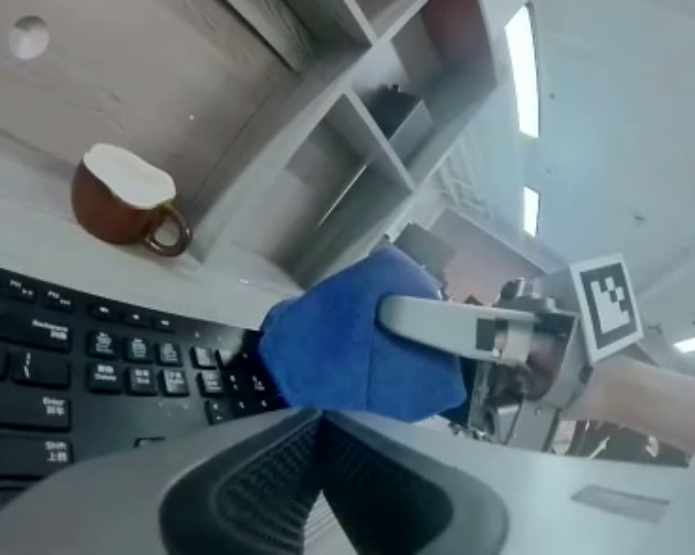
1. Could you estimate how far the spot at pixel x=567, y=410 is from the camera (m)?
The range from the camera to the spot at pixel x=567, y=410 is 0.157 metres.
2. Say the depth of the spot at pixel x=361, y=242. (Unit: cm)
The distance from the camera to the spot at pixel x=361, y=242 is 52.2 centimetres.
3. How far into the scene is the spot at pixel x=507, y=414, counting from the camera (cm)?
Measured from the camera, the spot at pixel x=507, y=414 is 17.7 centimetres away.
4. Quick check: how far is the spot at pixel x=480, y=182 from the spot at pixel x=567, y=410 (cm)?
The 3D distance between the spot at pixel x=480, y=182 and the spot at pixel x=567, y=410 comes to 500.4 centimetres.
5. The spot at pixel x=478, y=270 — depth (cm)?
The spot at pixel x=478, y=270 appears at a camera distance of 506.8 centimetres.
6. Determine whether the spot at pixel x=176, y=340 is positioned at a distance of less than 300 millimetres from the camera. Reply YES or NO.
YES
